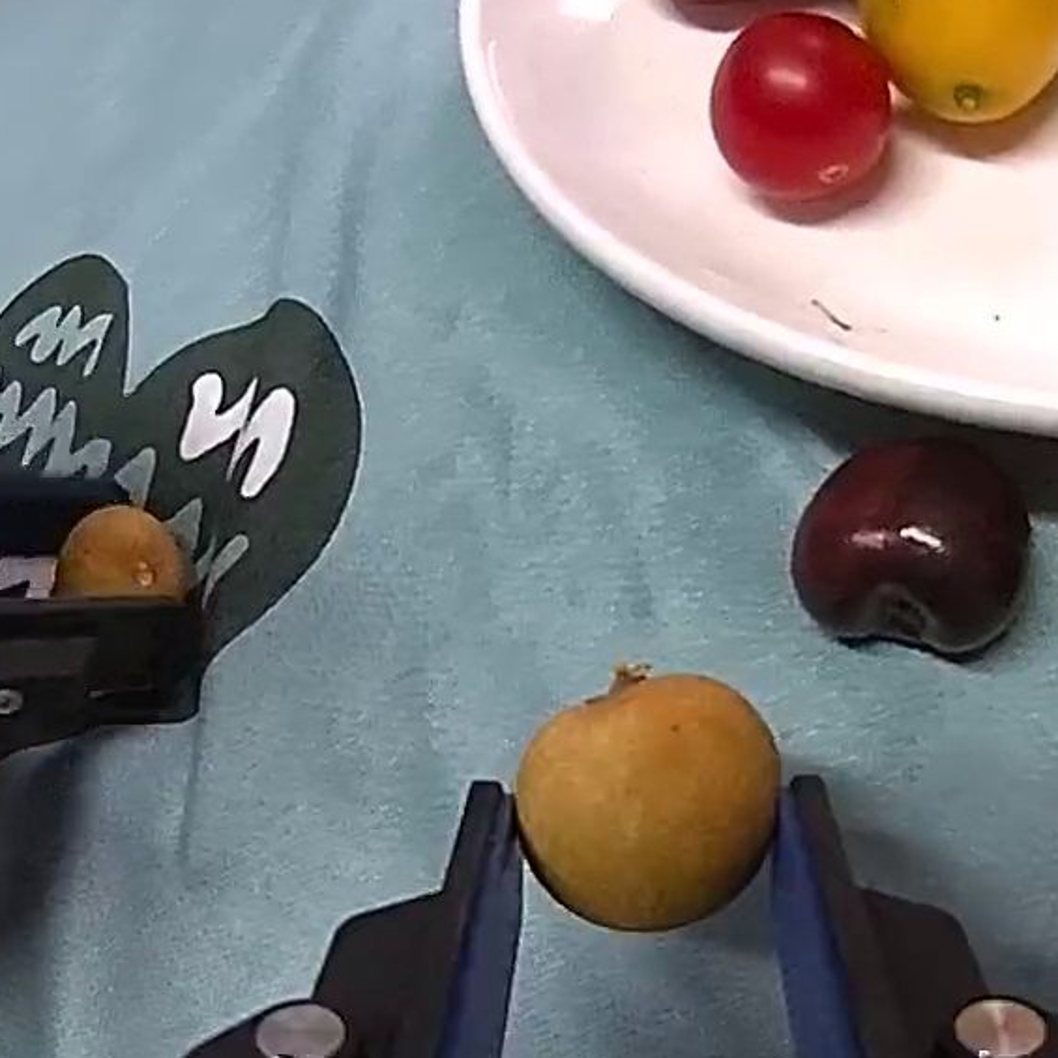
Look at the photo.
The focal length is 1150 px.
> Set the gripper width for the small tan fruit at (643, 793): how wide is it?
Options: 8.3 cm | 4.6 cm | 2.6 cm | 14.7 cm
2.6 cm
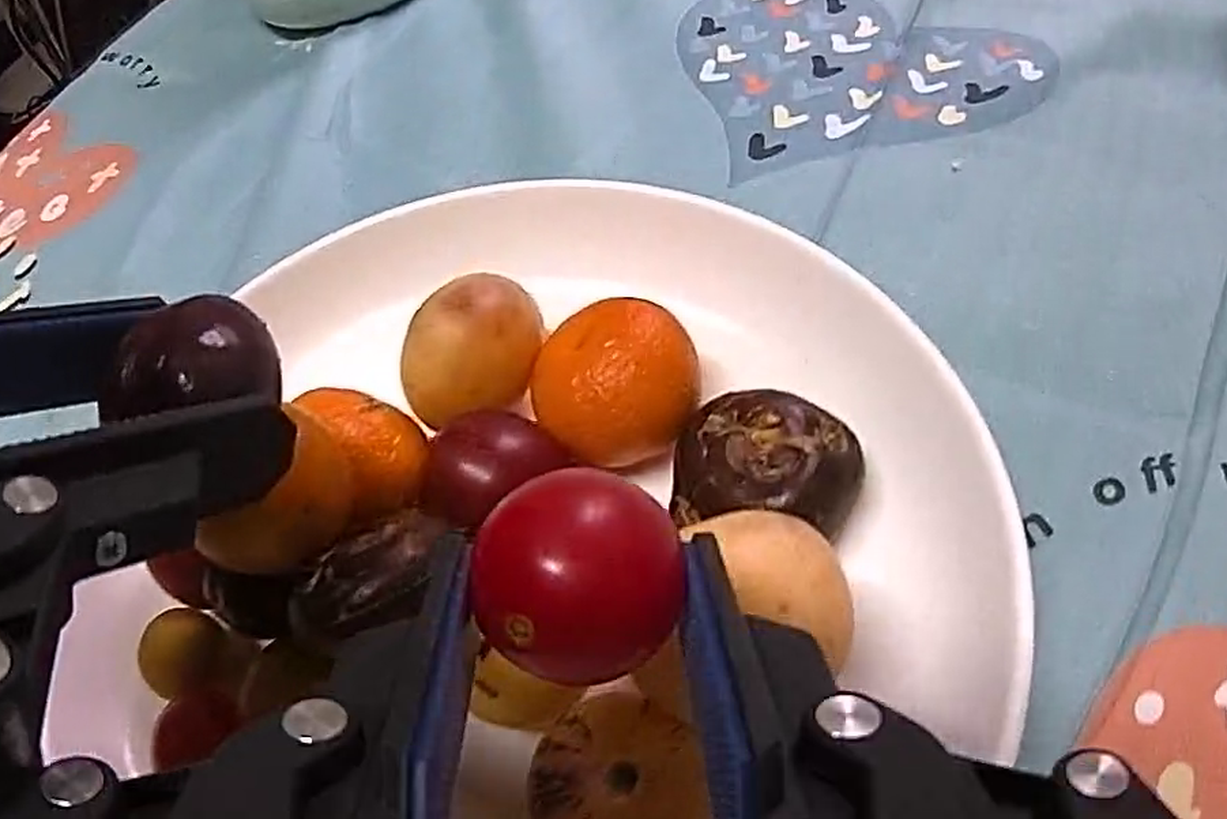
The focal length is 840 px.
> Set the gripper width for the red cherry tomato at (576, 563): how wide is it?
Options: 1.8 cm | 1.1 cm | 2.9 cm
2.9 cm
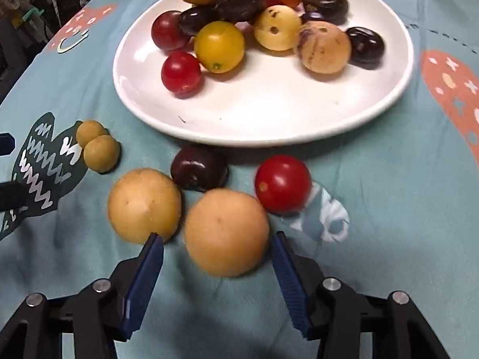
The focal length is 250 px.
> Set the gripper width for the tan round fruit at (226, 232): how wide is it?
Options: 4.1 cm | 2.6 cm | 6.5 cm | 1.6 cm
4.1 cm
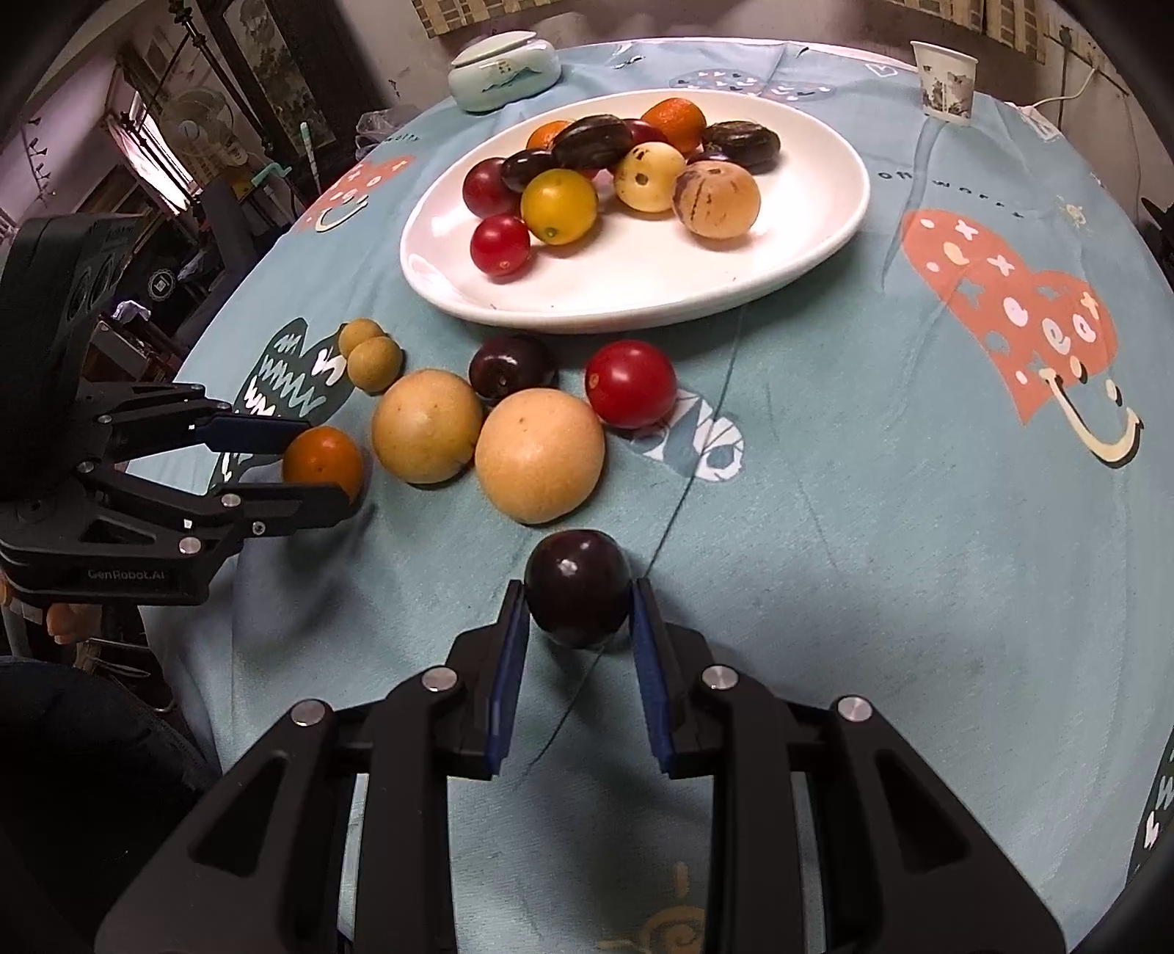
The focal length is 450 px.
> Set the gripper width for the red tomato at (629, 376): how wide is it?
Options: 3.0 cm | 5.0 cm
3.0 cm
